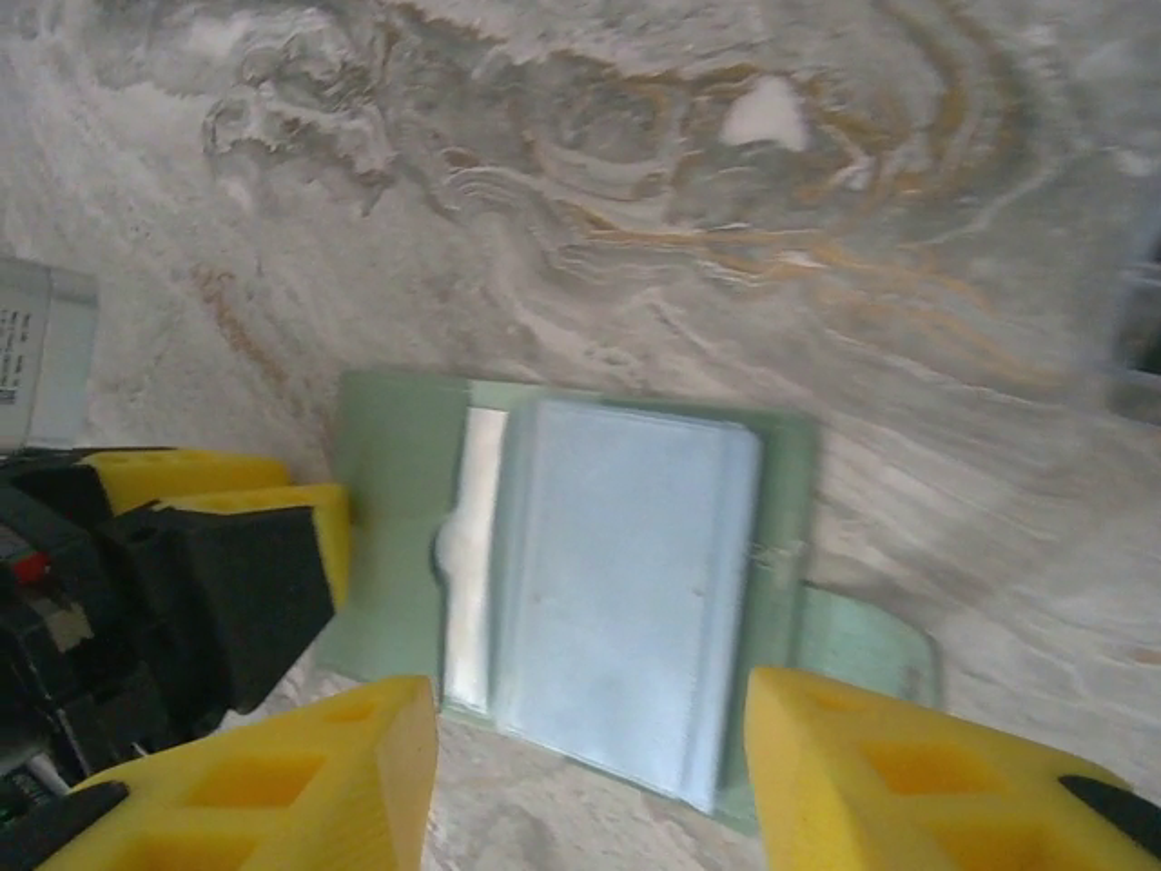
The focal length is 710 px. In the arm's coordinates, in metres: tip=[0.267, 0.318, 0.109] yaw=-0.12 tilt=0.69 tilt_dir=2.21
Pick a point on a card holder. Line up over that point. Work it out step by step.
Card holder: pixel (390, 518)
Where the gripper would land: (775, 588)
Gap right in the image ~ -0.126 m
Gap up in the image ~ 0.015 m
Image right, in the arm's axes = (cos(yaw), sin(yaw)) = (cos(-0.12), sin(-0.12)) = (0.993, -0.120)
Image up, in the arm's axes = (-sin(yaw), cos(yaw)) = (0.120, 0.993)
Move = gap right * image right + gap up * image up = -0.126 * (0.993, -0.120) + 0.015 * (0.120, 0.993) = (-0.123, 0.030) m
New position = tip + move = (0.267, 0.318) + (-0.123, 0.030) = (0.144, 0.348) m
Length of the move = sqrt((-0.123)**2 + 0.030**2) = 0.127 m
Lined up to begin with (within 0.02 m)? 0.127 >= 0.02, so no
